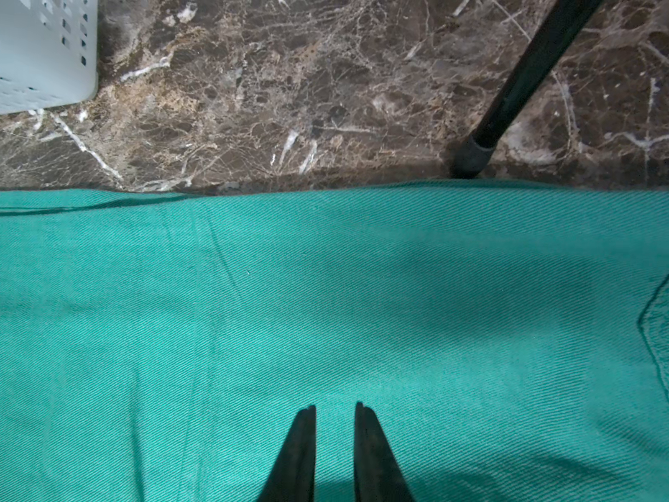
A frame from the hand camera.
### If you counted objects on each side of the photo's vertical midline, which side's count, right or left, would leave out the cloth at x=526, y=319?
left

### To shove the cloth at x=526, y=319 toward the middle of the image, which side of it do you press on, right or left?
right

